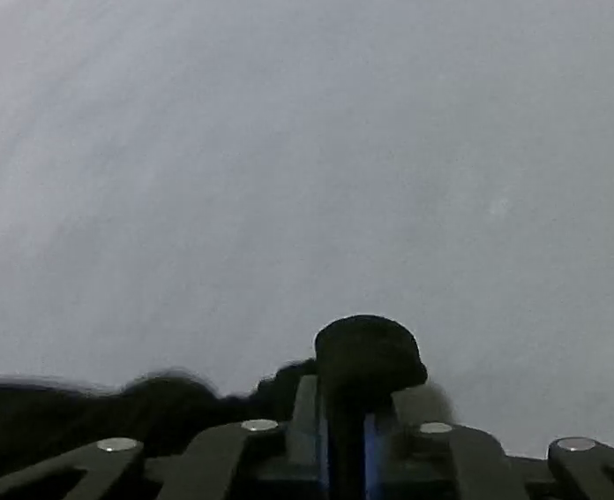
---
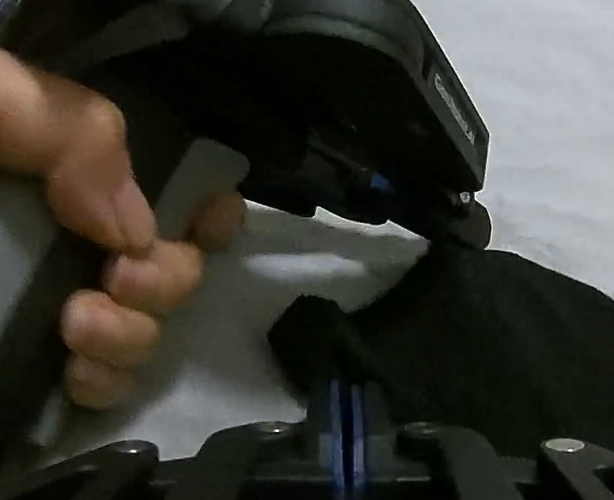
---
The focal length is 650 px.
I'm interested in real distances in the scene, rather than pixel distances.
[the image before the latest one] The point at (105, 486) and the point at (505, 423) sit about 113 millimetres from each other.
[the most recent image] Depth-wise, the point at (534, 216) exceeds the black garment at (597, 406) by 95 millimetres.
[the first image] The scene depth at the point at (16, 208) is 312 millimetres.
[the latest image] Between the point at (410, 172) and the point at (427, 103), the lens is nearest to the point at (427, 103).
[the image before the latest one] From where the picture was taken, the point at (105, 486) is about 78 millimetres away.
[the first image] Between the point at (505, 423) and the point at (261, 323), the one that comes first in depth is the point at (505, 423).
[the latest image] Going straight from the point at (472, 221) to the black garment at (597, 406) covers 79 millimetres.
